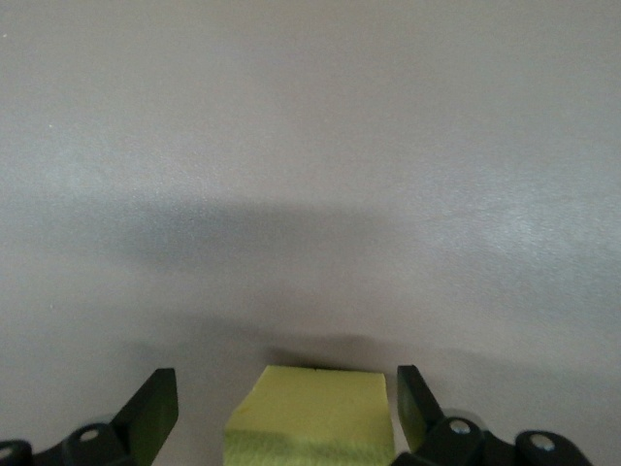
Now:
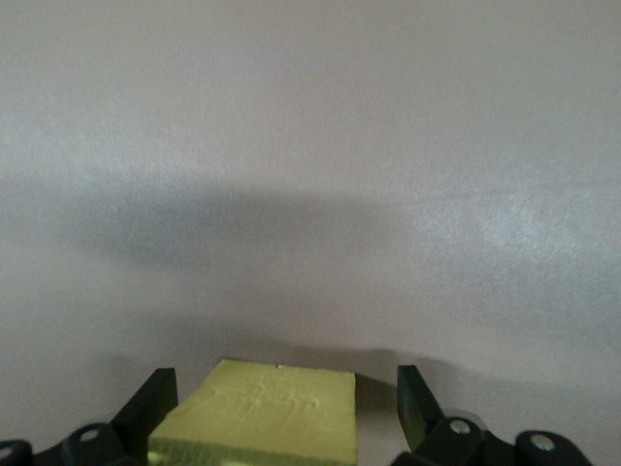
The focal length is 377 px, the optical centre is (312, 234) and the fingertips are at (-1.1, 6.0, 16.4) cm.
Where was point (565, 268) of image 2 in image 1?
[562, 272]
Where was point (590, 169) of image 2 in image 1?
[579, 185]
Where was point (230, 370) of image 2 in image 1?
[276, 374]
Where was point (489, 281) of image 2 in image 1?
[496, 286]
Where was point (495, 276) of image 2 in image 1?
[501, 282]
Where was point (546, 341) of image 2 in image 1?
[550, 337]
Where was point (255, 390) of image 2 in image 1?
[302, 391]
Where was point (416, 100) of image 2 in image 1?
[422, 132]
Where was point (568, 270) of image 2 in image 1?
[565, 274]
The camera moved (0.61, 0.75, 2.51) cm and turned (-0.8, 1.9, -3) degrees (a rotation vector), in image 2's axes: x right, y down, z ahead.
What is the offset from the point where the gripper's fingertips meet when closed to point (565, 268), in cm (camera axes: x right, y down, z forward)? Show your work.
Same point in image 1: (562, 272)
Lens distortion: small
Without the rotation = (562, 272) rotated by (0.8, -1.9, 3) degrees = (542, 278)
Disparity in x = 542 - 565 = -23 px
Pixels from centre = 542 - 312 = 230 px
Depth = (focal length * move right - pixels from centre * move ahead) / disparity = (377 * 0.61 - 230 * 2.51) / (-23) = (229.97 - 577.3) / (-23) = -347.33 / (-23) = 15.1 cm
Right of the camera = (x - centre x) * depth / focal length = (565 - 312) * 15.1 / 377 = 10.1 cm
Down from the camera = (y - centre y) * depth / focal length = (268 - 234) * 15.1 / 377 = 1.4 cm
From the fingertips = (right, down, depth) - fingertips = (10.1, 1.4, 15.1) - (-1.1, 6.0, 16.4) = (11.2, -4.6, -1.3) cm
Is that point where the fingertips would close? no
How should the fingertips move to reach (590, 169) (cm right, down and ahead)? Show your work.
Same point in image 1: (579, 185)
Lens distortion: small
Without the rotation = (579, 185) rotated by (0.8, -1.9, 3) degrees = (563, 194)
Disparity in x = 563 - 590 = -27 px
Pixels from centre = 563 - 312 = 251 px
Depth = (focal length * move right - pixels from centre * move ahead) / disparity = (377 * 0.61 - 251 * 2.51) / (-27) = (229.97 - 630.01) / (-27) = -400.04 / (-27) = 14.8 cm
Right of the camera = (x - centre x) * depth / focal length = (590 - 312) * 14.8 / 377 = 10.9 cm
Down from the camera = (y - centre y) * depth / focal length = (169 - 234) * 14.8 / 377 = -2.6 cm
From the fingertips = (right, down, depth) - fingertips = (10.9, -2.6, 14.8) - (-1.1, 6.0, 16.4) = (12.0, -8.6, -1.6) cm
Is that point where the fingertips would close? no
